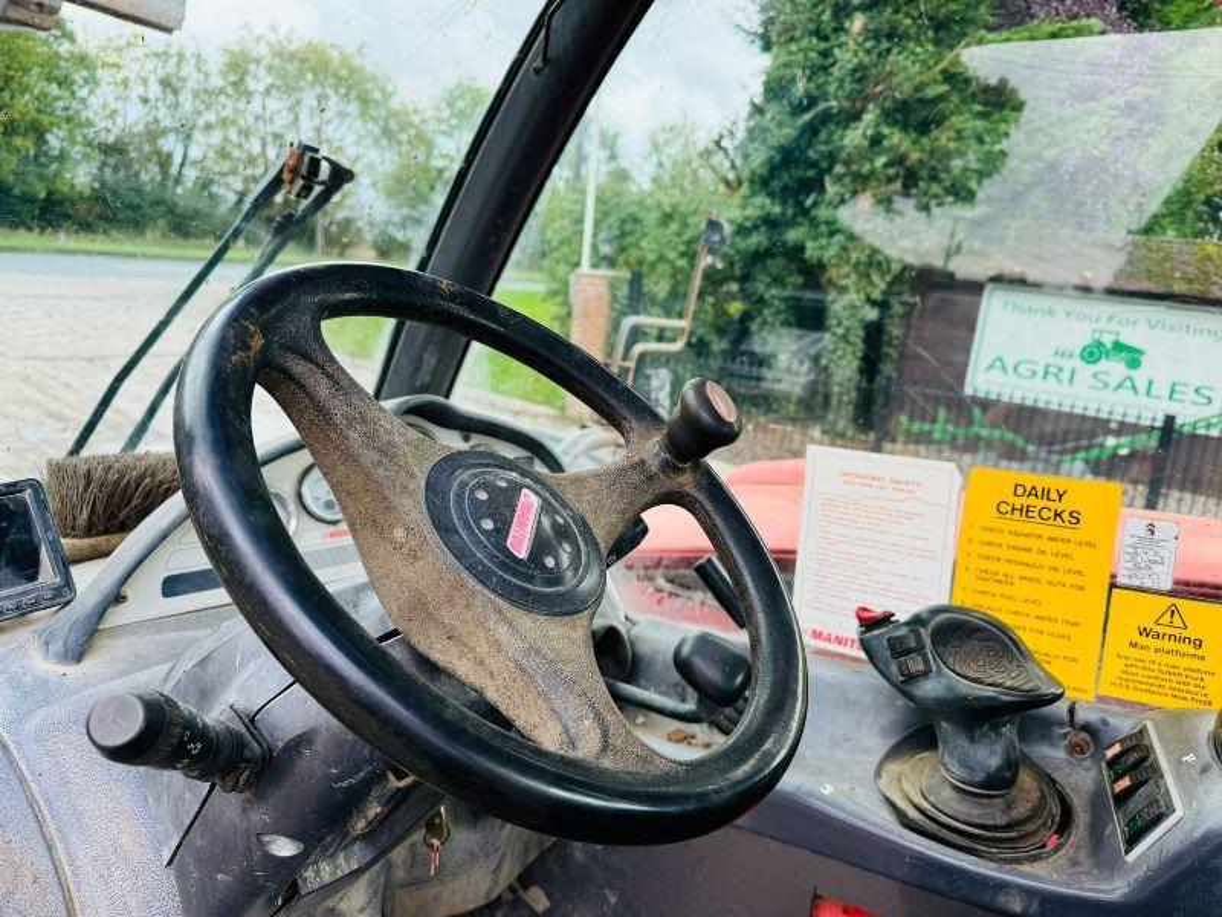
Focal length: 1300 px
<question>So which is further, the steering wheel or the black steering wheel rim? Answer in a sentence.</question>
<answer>Between the steering wheel and the black steering wheel rim, the more distant from the lens is the steering wheel.</answer>
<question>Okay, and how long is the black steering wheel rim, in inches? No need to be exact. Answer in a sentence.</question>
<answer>The span of the black steering wheel rim along its longest direction is 14 inches.</answer>
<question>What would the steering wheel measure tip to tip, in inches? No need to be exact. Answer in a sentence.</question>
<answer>In real life, the steering wheel is about 16 inches long.</answer>
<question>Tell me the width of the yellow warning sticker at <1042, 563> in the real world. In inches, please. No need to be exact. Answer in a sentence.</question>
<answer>In reality, the yellow warning sticker at <1042, 563> is 5 inches wide.</answer>
